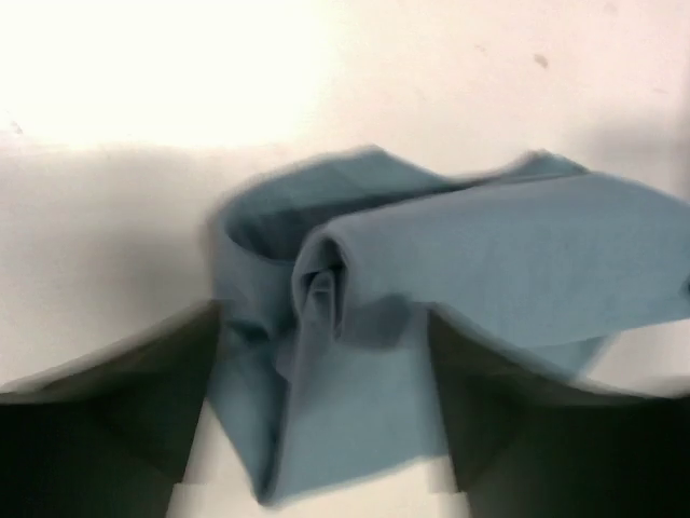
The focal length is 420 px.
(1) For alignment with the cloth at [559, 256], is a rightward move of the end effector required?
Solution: yep
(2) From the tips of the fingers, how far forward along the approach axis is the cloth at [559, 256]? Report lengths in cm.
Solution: about 4.8 cm
